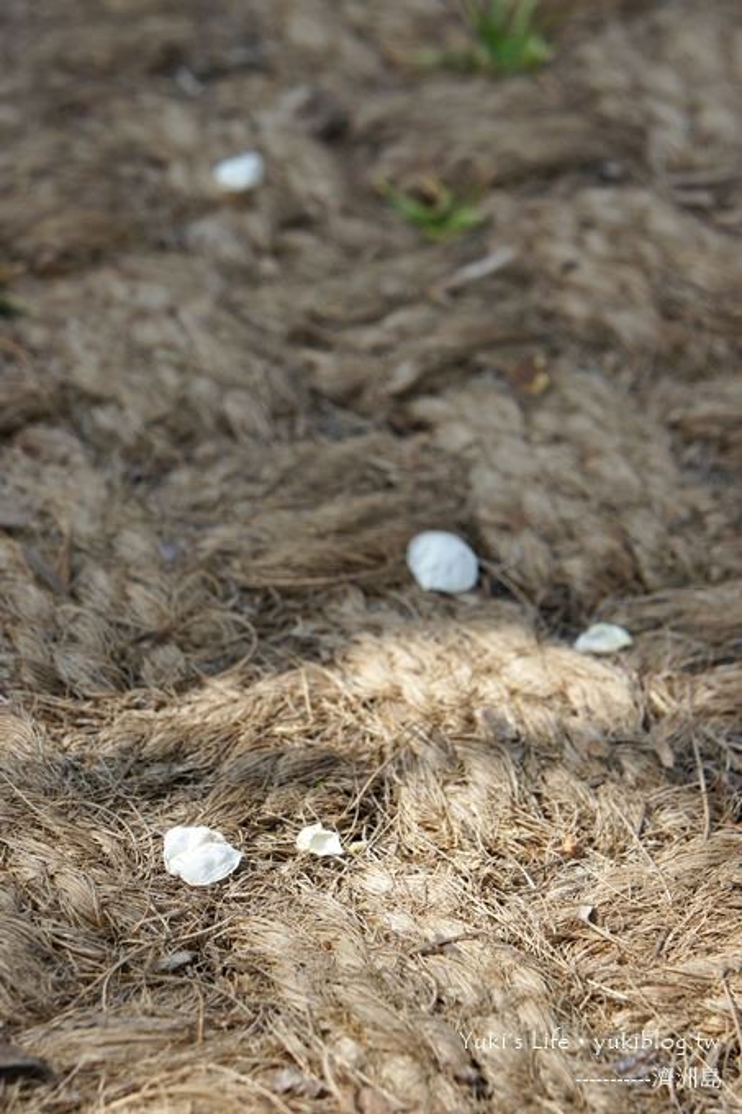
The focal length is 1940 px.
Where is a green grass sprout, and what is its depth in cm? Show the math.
Pixel: (433, 208)
Opposite edges: (380, 192), (480, 223)
Size in pixels = sqrt((480 - 380)**2 + (223 - 192)**2) = 105 px
Physical size ~ 2.8 cm
Depth = focal length * physical size / size in pixels = 1940 * 2.8 / 105 = 51.7 cm
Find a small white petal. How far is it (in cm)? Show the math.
Pixel: (199, 855)
Opposite edges: (164, 846), (238, 865)
Size in pixels = sqrt((238 - 164)**2 + (865 - 846)**2) = 76 px
Physical size ~ 1.5 cm
Depth = focal length * physical size / size in pixels = 1940 * 1.5 / 76 = 38.3 cm
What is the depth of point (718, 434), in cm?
47.5
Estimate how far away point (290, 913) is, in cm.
37.5
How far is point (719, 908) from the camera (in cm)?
38.0
